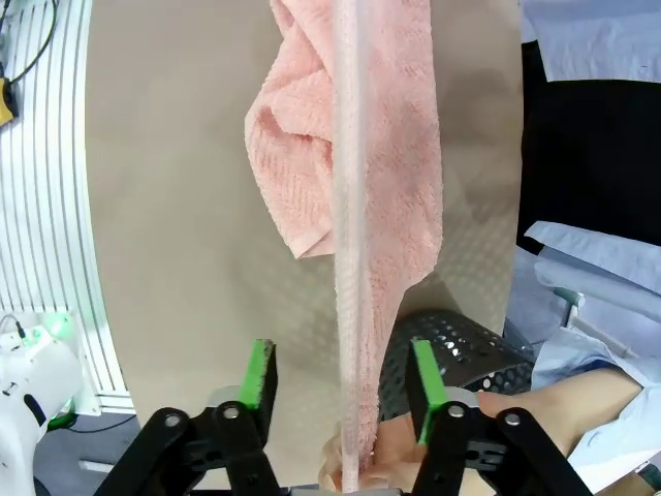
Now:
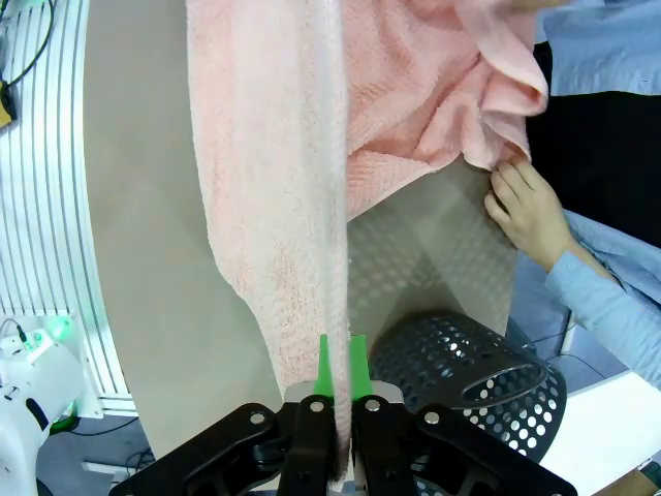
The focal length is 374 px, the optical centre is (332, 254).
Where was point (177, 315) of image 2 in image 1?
[175, 312]
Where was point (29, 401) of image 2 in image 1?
[27, 397]
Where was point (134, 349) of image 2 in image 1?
[133, 346]
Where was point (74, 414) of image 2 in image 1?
[72, 411]
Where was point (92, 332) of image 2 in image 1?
[91, 329]
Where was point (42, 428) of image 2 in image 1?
[40, 424]
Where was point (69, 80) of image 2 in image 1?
[71, 77]
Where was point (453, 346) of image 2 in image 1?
[450, 345]
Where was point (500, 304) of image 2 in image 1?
[497, 304]
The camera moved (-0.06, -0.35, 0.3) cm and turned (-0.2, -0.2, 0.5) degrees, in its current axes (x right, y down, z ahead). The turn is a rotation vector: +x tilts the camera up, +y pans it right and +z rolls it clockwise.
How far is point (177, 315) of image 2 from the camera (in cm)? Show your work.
Same point in image 1: (175, 312)
Lens distortion: too large to triangulate
Depth ≈ 46.3 cm
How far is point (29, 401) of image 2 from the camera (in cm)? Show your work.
Same point in image 1: (27, 397)
Lens distortion: too large to triangulate
Depth ≈ 42.8 cm
